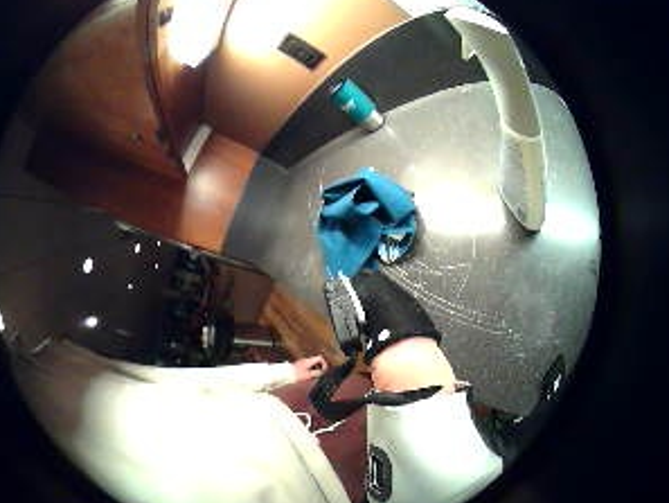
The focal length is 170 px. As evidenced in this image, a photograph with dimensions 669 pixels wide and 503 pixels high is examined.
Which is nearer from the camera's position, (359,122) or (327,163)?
(359,122)

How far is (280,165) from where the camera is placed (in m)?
0.99

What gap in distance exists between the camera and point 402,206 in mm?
333

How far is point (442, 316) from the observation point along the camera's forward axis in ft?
0.86

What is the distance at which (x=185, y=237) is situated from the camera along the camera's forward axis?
743 millimetres

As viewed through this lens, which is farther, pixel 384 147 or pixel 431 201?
pixel 384 147

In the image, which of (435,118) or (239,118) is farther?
(239,118)

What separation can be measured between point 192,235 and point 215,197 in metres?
0.26

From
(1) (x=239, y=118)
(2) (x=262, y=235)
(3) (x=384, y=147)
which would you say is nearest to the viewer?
(3) (x=384, y=147)

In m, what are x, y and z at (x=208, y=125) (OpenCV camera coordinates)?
(-0.684, -0.731, 0.673)

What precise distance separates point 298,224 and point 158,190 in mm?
820

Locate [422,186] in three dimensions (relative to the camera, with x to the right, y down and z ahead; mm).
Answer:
(195, -138, 351)

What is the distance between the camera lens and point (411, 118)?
1.313 ft

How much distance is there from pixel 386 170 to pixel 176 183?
1024mm

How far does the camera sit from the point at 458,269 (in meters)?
0.27

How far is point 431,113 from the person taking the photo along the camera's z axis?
0.35 meters

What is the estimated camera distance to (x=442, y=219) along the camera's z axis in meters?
0.31

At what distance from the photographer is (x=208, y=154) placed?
0.73 metres

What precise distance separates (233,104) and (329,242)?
780mm

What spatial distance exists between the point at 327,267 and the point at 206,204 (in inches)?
32.01

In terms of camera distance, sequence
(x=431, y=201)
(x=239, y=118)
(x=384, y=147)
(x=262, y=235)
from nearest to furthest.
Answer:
(x=431, y=201), (x=384, y=147), (x=239, y=118), (x=262, y=235)

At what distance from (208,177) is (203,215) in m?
0.23

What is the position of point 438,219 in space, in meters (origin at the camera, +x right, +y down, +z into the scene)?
(0.200, -0.058, 0.313)
